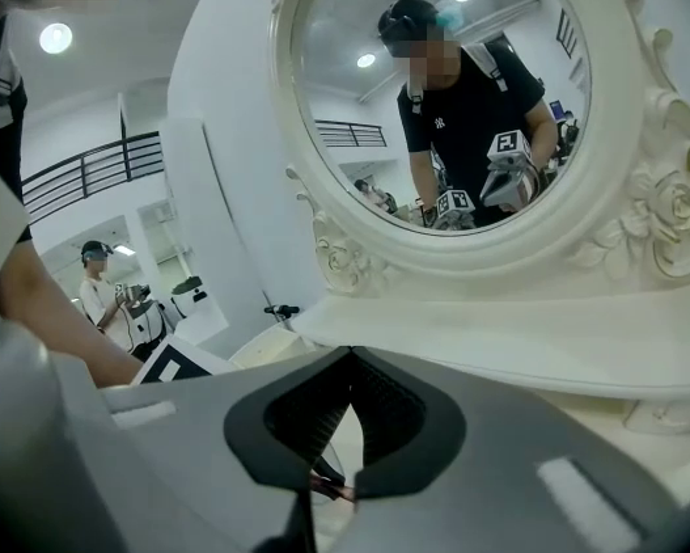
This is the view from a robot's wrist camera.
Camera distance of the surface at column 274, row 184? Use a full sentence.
The surface at column 274, row 184 has a depth from the camera of 55.1 centimeters.
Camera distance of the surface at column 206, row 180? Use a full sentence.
The surface at column 206, row 180 has a depth from the camera of 85.5 centimeters.
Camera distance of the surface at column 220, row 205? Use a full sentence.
The surface at column 220, row 205 has a depth from the camera of 91.4 centimeters.
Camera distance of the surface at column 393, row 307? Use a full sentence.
The surface at column 393, row 307 has a depth from the camera of 34.3 centimeters.
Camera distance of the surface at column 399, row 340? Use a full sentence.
The surface at column 399, row 340 has a depth from the camera of 26.0 centimeters.
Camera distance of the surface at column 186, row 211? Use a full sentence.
The surface at column 186, row 211 has a depth from the camera of 81.2 centimeters.
